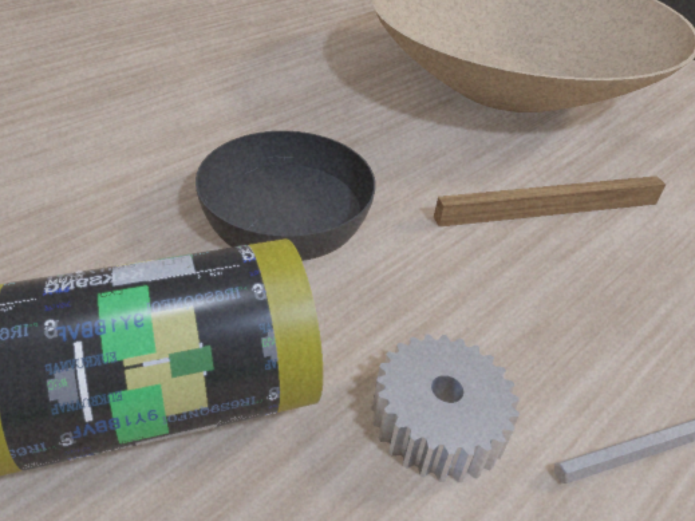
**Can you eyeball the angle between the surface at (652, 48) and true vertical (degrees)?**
46

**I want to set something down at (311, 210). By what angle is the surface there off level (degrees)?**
0

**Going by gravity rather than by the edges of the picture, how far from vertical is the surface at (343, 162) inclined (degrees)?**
15

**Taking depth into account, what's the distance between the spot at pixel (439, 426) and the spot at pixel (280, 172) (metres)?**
0.182

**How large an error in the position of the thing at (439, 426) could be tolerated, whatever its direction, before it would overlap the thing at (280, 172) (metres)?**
0.067

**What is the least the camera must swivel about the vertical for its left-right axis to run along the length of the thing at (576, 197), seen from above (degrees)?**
15

